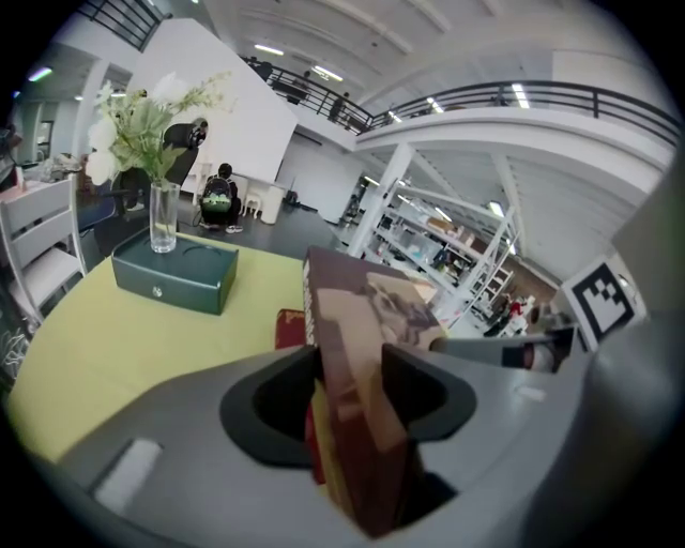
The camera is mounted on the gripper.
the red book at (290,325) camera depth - 0.27 m.
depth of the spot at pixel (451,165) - 2.63 m.
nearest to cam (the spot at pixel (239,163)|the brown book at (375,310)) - The brown book at (375,310).
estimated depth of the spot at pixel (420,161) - 2.93 m.
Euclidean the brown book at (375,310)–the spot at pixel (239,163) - 3.48 m.
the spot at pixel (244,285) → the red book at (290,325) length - 0.19 m.
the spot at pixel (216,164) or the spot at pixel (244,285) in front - The spot at pixel (244,285).
